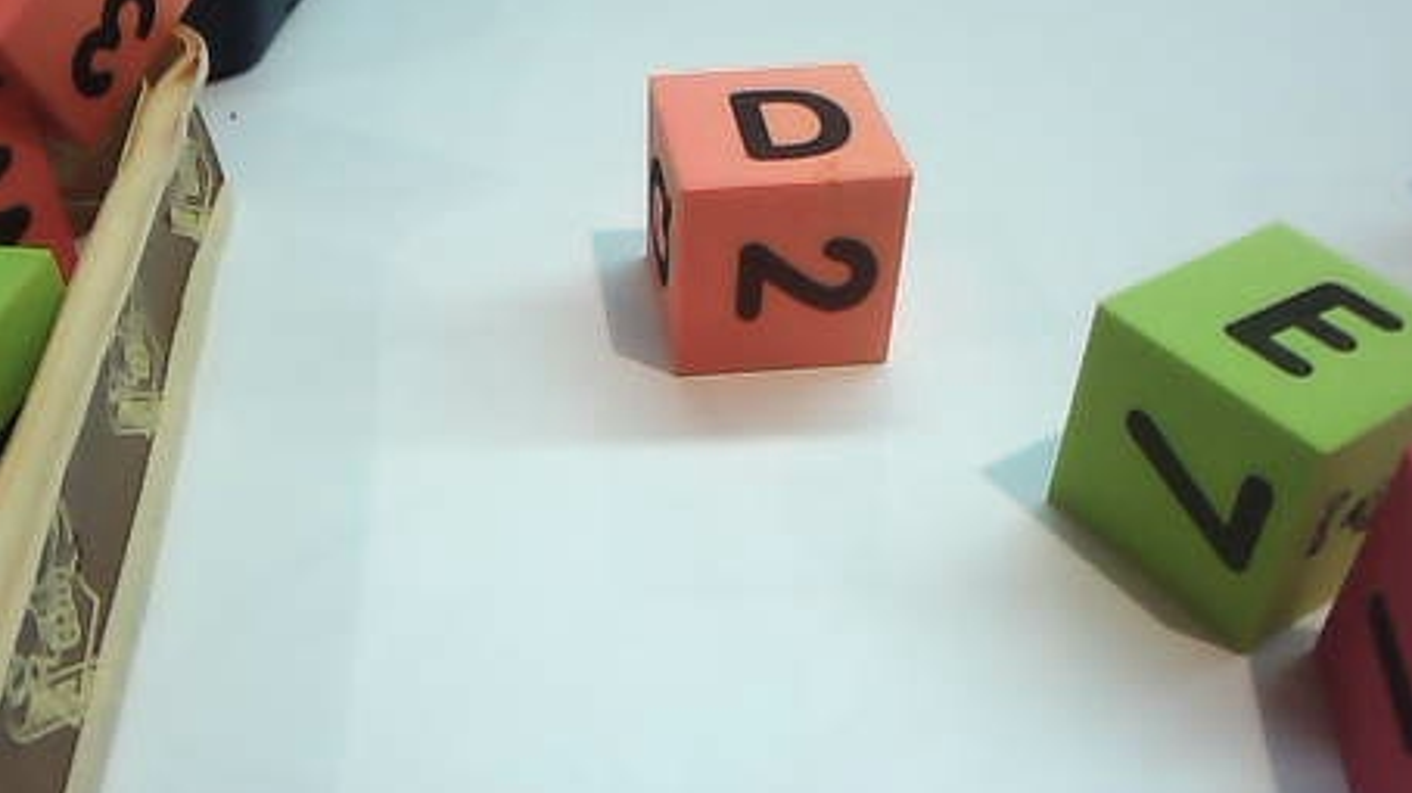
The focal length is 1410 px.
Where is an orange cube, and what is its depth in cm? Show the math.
Pixel: (779, 216)
Edges: (772, 70), (788, 368)
Apparent size = √((788 − 772)² + (368 − 70)²) = 298 px
True size ≈ 6.9 cm
Depth = focal length × true size / apparent size = 1410 × 6.9 / 298 = 32.6 cm
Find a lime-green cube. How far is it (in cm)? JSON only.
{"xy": [1270, 424], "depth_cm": 23.6}
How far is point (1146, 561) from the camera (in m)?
0.27
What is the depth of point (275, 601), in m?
0.27
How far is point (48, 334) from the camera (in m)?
0.26
